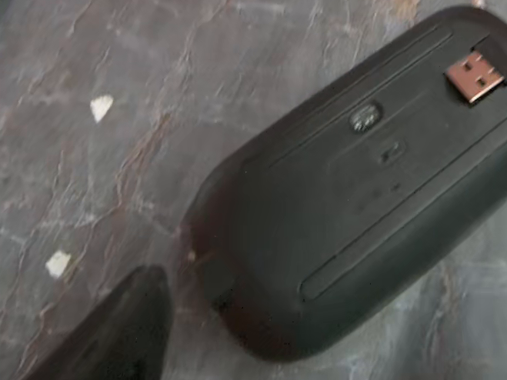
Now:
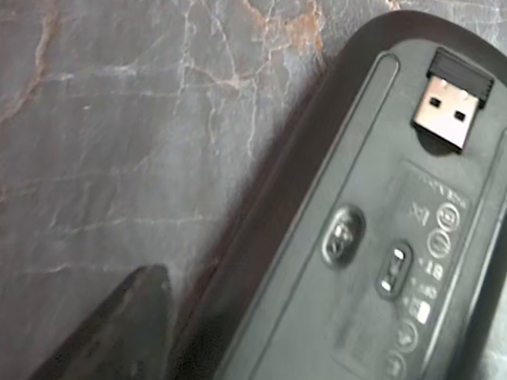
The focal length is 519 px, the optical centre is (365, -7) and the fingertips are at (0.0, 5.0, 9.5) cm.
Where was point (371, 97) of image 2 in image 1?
[419, 47]
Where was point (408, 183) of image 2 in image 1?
[426, 109]
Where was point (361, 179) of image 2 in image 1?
[391, 91]
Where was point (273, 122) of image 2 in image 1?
[364, 58]
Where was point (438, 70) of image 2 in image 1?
[480, 48]
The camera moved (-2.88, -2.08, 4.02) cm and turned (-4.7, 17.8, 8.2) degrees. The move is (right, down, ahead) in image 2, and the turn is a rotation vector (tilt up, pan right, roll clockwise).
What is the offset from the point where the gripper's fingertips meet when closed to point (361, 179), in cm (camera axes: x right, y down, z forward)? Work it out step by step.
Match in image 1: (391, 91)
Lens distortion: small
Without the rotation = (391, 91) rotated by (4.7, -17.8, -8.2) degrees = (239, 56)
Disparity in y = 56 - 179 = -123 px
Pixels from centre = 56 - (-7) = 63 px
Depth = (focal length · move down - pixels from centre · move ahead) / disparity = (519 · (-2.08) - 63 · 4.02) / (-123) = (-1079.52 - 253.26) / (-123) = -1332.78 / (-123) = 10.8 cm
Right of the camera ≈ -0.1 cm
Down from the camera ≈ 3.6 cm
From the fingertips = (right, down, depth) - fingertips = (-0.1, 3.6, 10.8) - (0.0, 5.0, 9.5) = (-0.1, -1.4, 1.3) cm
Would the fingertips close on that exact spot? no
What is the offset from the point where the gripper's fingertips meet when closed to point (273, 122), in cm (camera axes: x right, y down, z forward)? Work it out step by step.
Match in image 1: (364, 58)
Lens distortion: small
Without the rotation = (364, 58) rotated by (4.7, -17.8, -8.2) degrees = (205, 28)
Disparity in y = 28 - 122 = -94 px
Pixels from centre = 28 - (-7) = 35 px
Depth = (focal length · move down - pixels from centre · move ahead) / disparity = (519 · (-2.08) - 35 · 4.02) / (-94) = (-1079.52 - 140.7) / (-94) = -1220.22 / (-94) = 13.0 cm
Right of the camera ≈ -2.3 cm
Down from the camera ≈ 3.0 cm
From the fingertips = (right, down, depth) - fingertips = (-2.3, 3.0, 13.0) - (0.0, 5.0, 9.5) = (-2.3, -2.0, 3.5) cm
Would the fingertips close on that exact spot? no
